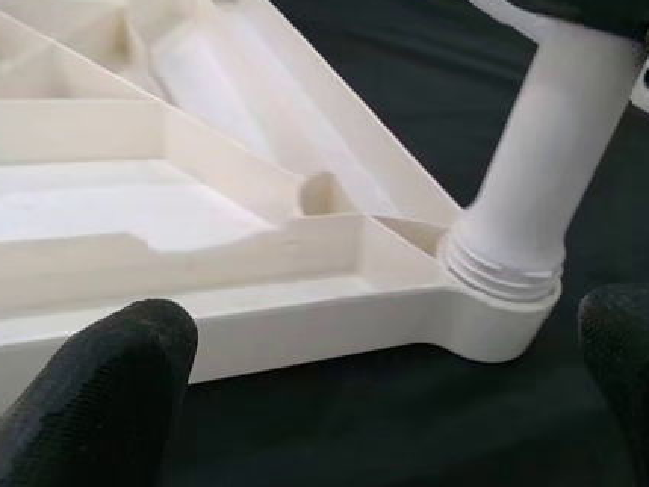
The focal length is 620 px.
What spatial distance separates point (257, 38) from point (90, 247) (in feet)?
0.964

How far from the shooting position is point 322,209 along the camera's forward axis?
30.1 centimetres

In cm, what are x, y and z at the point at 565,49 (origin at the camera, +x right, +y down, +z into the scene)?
(8.2, -6.7, 20.7)

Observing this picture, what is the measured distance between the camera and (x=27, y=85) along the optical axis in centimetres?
34.4

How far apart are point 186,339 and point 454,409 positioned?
178 millimetres

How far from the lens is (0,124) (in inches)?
12.21

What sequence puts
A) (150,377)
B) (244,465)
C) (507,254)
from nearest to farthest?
(150,377) < (244,465) < (507,254)

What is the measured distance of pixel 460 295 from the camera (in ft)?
0.839

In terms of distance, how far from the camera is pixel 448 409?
25.0 cm

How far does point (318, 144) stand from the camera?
38.6cm

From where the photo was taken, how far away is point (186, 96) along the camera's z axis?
1.330 ft

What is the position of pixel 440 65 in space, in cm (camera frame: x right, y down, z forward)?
(10.8, -16.4, 56.5)

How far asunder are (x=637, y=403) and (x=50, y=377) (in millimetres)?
76

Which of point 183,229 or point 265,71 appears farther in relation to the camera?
point 265,71

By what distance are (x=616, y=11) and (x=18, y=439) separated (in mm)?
191

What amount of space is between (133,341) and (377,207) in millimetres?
277

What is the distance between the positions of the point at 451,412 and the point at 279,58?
30.6cm

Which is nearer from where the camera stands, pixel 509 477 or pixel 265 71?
pixel 509 477

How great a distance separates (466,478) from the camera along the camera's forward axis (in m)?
0.230

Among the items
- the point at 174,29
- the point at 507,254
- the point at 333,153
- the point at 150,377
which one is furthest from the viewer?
the point at 174,29

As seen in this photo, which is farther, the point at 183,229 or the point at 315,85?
the point at 315,85

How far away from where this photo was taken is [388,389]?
0.252 meters

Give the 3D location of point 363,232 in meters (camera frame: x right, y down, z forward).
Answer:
(0.018, -0.005, 0.287)
